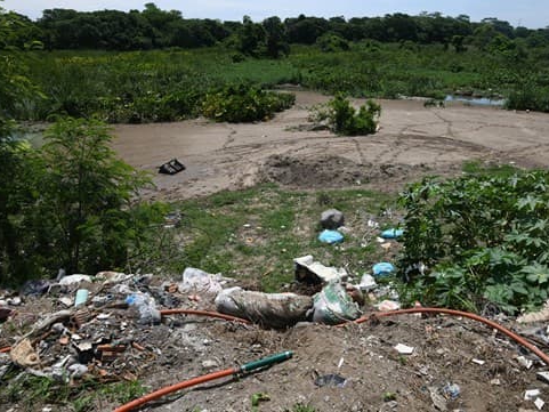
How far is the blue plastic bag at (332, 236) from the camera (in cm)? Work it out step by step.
Edge pixels: (318, 236), (344, 237)
Real size ~ 32.6 cm
Size in the image = sqrt((344 - 318)**2 + (237 - 236)**2) = 26 px
Focal length ~ 470 px
Distance from the camera = focal length * real size / size in the image = 470 * 32.6 / 26 = 589.3 cm
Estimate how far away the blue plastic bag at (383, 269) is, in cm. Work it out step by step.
Edge pixels: (371, 269), (395, 267)
Real size ~ 24.8 cm
Size in the image = sqrt((395 - 371)**2 + (269 - 267)**2) = 24 px
Distance from the camera = focal length * real size / size in the image = 470 * 24.8 / 24 = 485.7 cm
